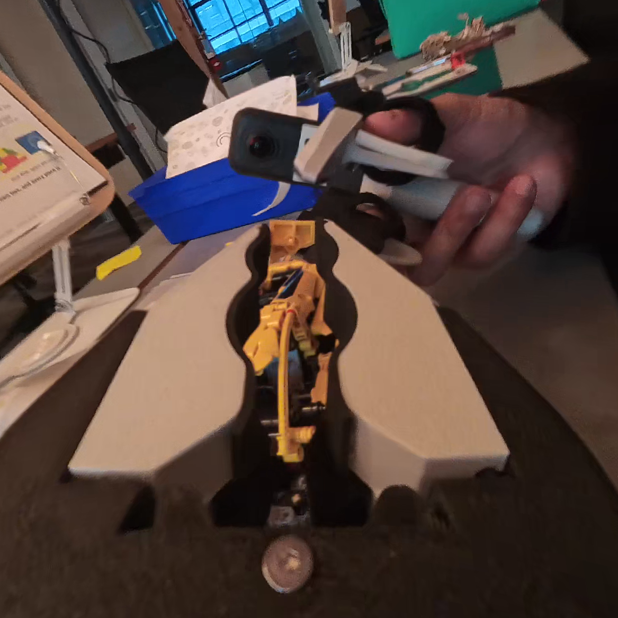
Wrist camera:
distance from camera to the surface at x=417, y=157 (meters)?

0.171 meters

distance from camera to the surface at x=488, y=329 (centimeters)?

27.4 centimeters

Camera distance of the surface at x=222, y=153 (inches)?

24.8 inches

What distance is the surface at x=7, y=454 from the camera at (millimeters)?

67 millimeters

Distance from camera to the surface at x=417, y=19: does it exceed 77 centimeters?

yes

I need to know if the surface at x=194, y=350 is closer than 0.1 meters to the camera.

yes

